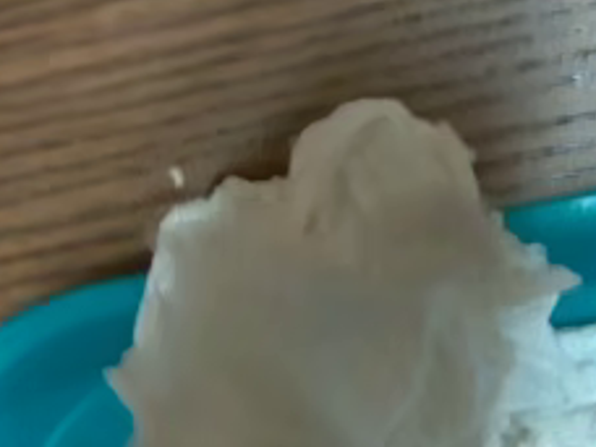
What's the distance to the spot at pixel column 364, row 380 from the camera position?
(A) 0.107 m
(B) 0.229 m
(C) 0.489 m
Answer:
A
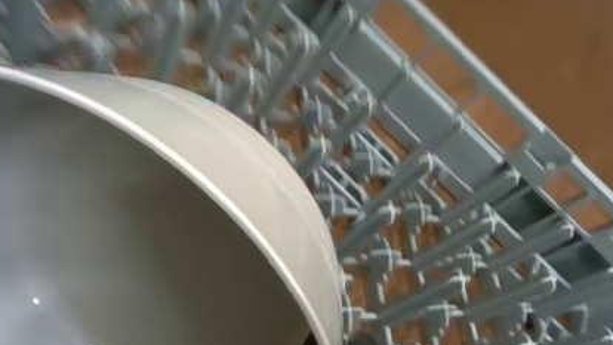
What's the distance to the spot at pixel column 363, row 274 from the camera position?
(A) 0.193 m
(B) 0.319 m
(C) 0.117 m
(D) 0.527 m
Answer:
B
